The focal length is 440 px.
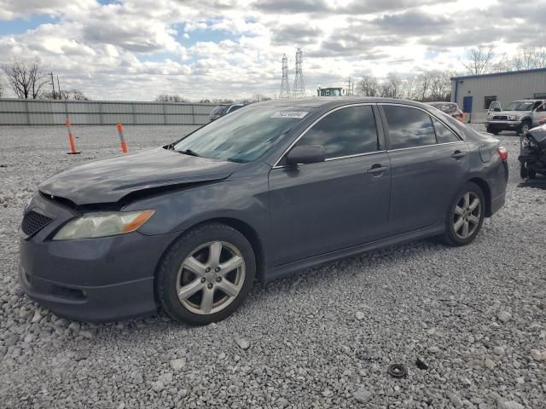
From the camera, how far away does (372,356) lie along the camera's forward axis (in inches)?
107

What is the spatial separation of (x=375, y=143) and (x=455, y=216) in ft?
4.37

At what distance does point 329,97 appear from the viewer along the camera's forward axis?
165 inches

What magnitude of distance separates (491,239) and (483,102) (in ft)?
140

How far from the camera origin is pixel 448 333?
9.77 ft

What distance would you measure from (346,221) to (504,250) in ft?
6.69

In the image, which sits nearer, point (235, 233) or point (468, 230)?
point (235, 233)

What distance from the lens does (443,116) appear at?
4.63 meters

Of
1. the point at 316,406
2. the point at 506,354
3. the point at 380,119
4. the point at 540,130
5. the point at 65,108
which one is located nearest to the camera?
the point at 316,406

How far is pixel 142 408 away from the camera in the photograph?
7.54 feet

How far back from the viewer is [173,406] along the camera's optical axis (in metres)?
2.31

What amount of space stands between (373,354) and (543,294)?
176cm

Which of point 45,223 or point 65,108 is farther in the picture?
point 65,108

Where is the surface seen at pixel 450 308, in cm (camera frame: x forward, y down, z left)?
(334, 79, -136)

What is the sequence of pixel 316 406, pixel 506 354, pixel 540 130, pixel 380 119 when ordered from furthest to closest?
1. pixel 540 130
2. pixel 380 119
3. pixel 506 354
4. pixel 316 406

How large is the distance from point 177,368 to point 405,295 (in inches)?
75.8

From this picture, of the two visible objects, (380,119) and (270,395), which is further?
(380,119)

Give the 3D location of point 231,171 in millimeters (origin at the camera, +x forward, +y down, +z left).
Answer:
(3145, -236, 298)

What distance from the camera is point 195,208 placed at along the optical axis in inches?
114

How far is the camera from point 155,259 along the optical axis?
2.79 metres

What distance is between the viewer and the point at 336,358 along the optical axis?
8.91 ft

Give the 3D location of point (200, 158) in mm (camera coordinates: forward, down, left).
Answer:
(3533, -369, 583)

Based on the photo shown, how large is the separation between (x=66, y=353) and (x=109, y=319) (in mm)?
366
